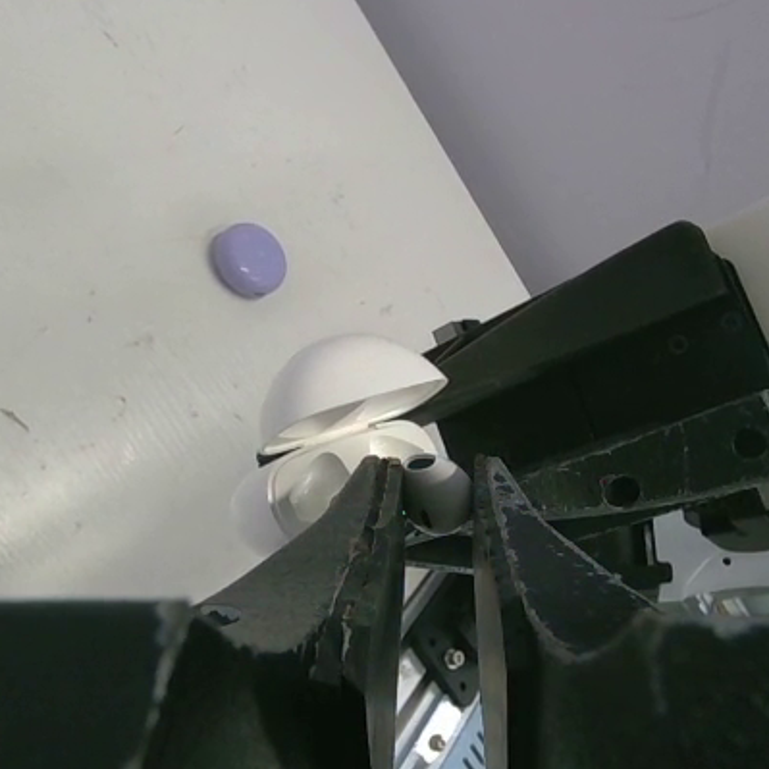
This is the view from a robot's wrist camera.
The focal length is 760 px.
[request] Please identify which of the purple puck and the white earbud is closest to the gripper fingertips.
[reply] The white earbud is the nearer one.
